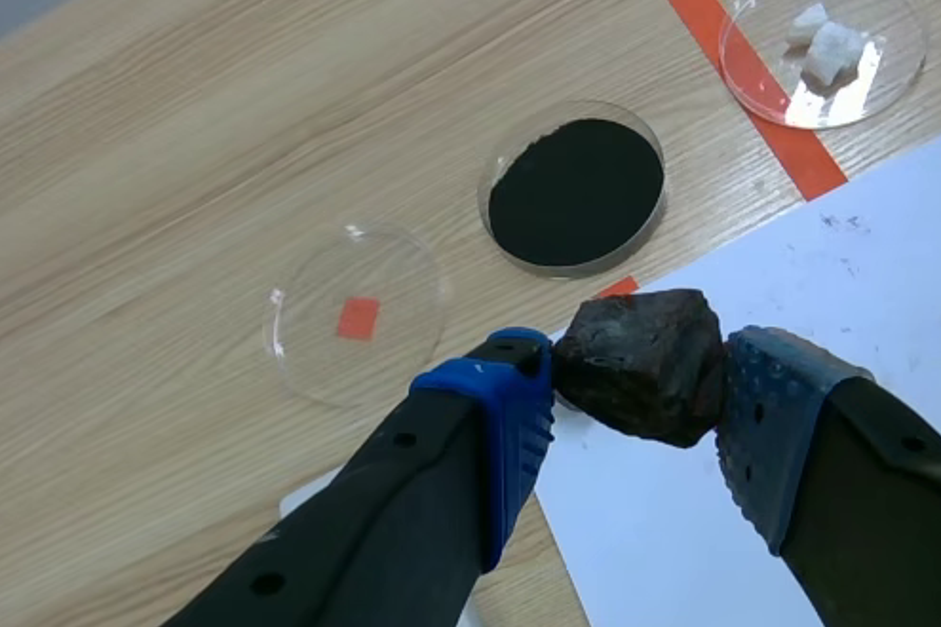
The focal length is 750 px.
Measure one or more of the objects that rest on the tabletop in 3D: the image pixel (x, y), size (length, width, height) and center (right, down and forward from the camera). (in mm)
white plastic object: [825, 59]; [25, 16, 15]; [160, -116, 325] mm

